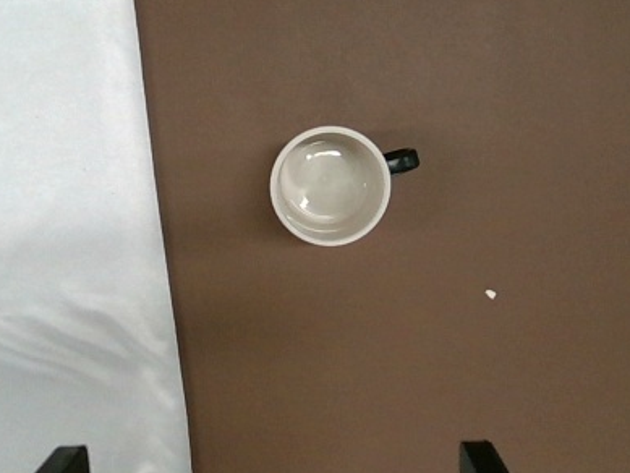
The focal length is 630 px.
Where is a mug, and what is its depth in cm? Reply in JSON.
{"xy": [331, 174], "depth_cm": 56.6}
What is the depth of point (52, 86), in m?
0.548
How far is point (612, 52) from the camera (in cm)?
55.9
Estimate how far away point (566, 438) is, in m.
0.611
